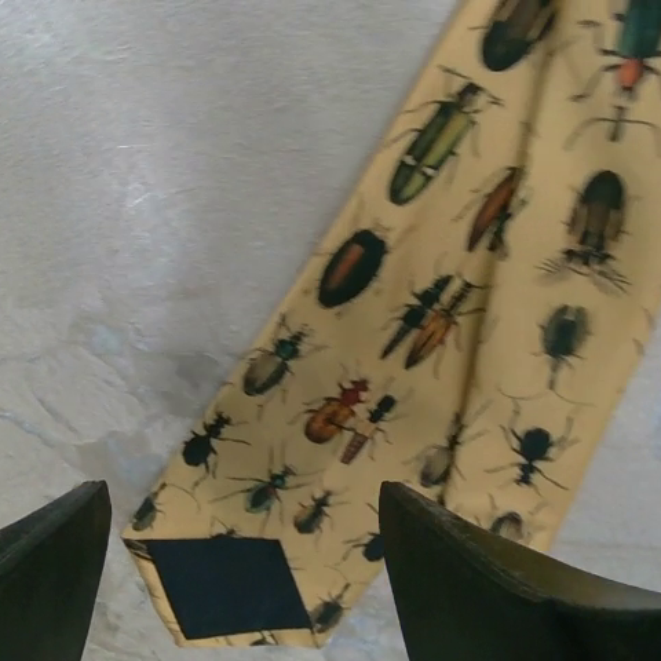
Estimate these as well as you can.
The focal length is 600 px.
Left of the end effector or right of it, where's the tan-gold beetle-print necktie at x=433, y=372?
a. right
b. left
a

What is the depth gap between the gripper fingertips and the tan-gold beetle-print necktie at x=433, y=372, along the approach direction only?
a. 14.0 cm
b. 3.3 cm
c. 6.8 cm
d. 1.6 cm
b

